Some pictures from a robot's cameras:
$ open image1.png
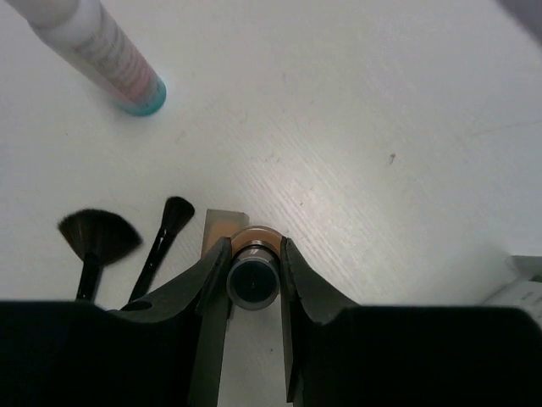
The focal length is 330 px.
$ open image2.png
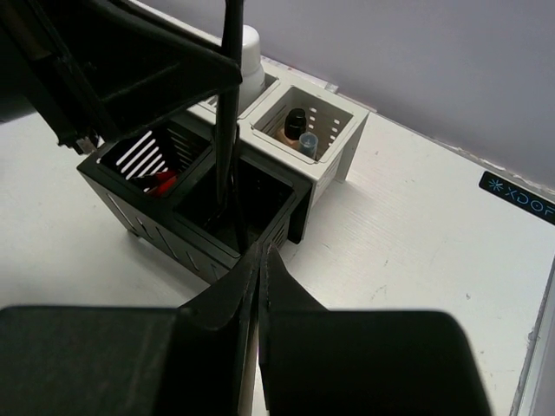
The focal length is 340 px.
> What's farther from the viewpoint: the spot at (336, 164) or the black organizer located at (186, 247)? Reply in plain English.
Comparing how far the spot at (336, 164) and the black organizer located at (186, 247) are from the camera, the farther is the spot at (336, 164).
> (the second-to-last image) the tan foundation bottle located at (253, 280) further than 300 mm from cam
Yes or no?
No
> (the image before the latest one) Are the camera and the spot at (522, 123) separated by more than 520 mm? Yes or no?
No
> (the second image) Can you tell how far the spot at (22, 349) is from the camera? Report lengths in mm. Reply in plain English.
The camera sees the spot at (22, 349) at a depth of 32 mm.
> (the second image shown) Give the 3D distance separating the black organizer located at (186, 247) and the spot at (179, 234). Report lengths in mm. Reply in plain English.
The real-world distance between the black organizer located at (186, 247) and the spot at (179, 234) is approximately 17 mm.
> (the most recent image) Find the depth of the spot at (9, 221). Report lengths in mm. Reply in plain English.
Seen from the camera, the spot at (9, 221) lies at a depth of 418 mm.
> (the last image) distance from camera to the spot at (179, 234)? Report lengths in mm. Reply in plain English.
The distance from the camera to the spot at (179, 234) is 275 mm.
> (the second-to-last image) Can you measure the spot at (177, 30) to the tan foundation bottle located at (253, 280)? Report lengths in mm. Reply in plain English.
A string stretched from the spot at (177, 30) to the tan foundation bottle located at (253, 280) would measure 297 mm.
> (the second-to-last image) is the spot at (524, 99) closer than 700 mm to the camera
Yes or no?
Yes
